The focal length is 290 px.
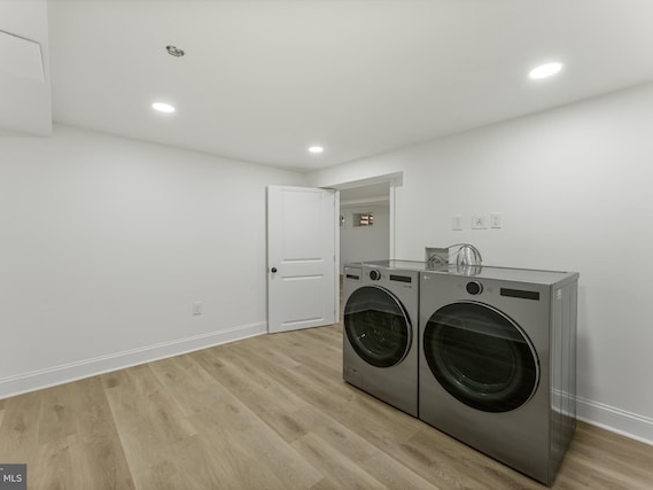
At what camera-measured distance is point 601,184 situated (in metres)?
2.01

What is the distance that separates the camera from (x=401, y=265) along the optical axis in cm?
236

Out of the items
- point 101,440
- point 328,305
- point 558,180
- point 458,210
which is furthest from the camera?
point 328,305

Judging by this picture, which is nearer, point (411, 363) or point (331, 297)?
point (411, 363)

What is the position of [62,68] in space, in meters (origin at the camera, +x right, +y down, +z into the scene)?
(-1.49, -0.99, 1.56)

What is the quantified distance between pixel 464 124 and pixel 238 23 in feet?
6.47

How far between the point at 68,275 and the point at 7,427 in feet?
3.67

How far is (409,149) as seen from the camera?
10.1ft

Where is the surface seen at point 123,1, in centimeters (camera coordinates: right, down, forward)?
(-82, -98, 113)

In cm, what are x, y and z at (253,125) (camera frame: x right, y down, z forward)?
(-64, -103, 246)

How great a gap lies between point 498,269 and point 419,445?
1.28m

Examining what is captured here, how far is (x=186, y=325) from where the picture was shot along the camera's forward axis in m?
3.12

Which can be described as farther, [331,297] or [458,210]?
[331,297]

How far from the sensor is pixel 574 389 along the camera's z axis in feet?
6.28

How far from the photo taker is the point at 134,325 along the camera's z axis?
9.11 ft

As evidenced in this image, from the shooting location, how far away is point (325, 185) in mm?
4030

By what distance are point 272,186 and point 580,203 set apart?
3.00 m

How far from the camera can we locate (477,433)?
5.55 ft

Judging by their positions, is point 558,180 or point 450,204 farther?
point 450,204

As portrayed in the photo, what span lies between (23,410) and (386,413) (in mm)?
2592

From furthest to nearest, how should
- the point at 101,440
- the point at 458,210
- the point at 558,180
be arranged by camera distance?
the point at 458,210, the point at 558,180, the point at 101,440

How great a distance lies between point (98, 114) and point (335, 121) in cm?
186

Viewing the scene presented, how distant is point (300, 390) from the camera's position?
233 centimetres
